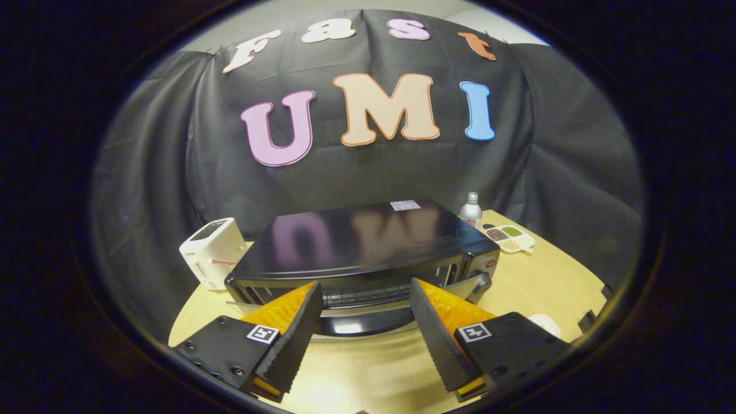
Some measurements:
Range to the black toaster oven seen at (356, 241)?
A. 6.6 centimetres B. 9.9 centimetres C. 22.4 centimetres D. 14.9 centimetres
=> C.
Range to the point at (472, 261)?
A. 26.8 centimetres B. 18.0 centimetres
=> B.
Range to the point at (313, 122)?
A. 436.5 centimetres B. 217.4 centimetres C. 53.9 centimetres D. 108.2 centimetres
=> C.
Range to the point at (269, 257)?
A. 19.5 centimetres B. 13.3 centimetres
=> A.
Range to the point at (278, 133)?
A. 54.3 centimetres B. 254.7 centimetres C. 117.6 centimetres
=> A.
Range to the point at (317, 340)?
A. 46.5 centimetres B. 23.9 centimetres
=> B.
